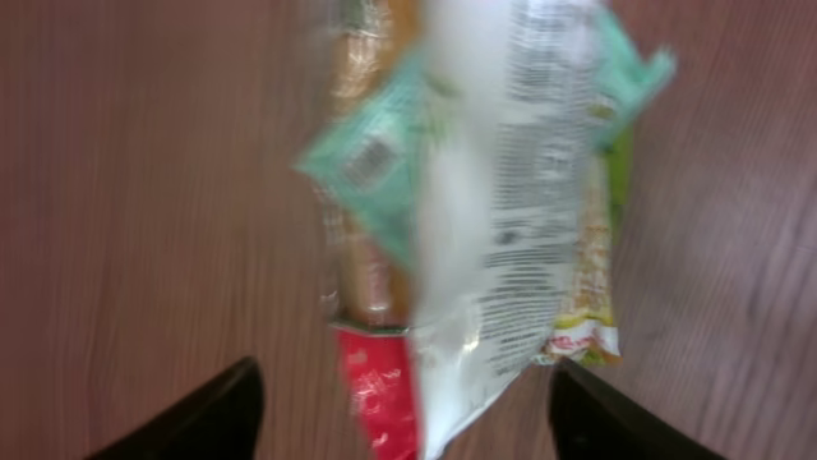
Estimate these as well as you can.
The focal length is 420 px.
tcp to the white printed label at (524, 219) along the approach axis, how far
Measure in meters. 0.063 m
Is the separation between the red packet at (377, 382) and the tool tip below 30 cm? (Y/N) Y
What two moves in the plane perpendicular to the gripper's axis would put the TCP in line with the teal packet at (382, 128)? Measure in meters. 0.010 m to the left / 0.038 m up
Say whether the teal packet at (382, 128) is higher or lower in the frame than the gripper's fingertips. higher
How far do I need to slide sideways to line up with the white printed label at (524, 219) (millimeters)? 42 mm to the right
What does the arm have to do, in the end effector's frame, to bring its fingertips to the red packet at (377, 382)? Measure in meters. 0.013 m to the left / 0.074 m down / 0.073 m forward
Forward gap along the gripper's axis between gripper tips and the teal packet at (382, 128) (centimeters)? 9.9 cm
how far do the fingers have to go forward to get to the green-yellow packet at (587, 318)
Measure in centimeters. 8.3 cm
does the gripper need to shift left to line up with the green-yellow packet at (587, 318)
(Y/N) N
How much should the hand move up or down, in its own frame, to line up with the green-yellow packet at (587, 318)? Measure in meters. 0.045 m down
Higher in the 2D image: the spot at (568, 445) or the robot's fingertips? the robot's fingertips
